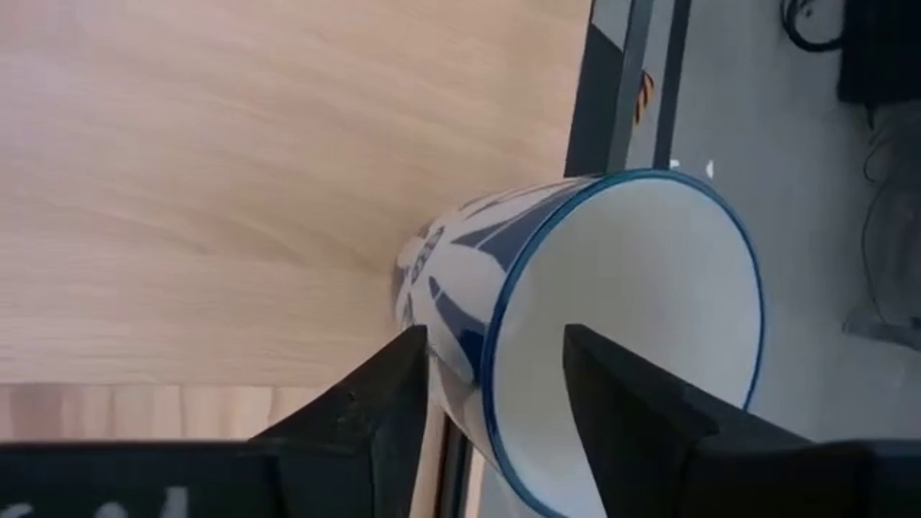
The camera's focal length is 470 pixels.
**Question:** Check the distance from my fingertips to the mug seen at x=612, y=252.
Options: 0.6in | 1.7in | 1.2in | 0.9in
**Answer:** 1.7in

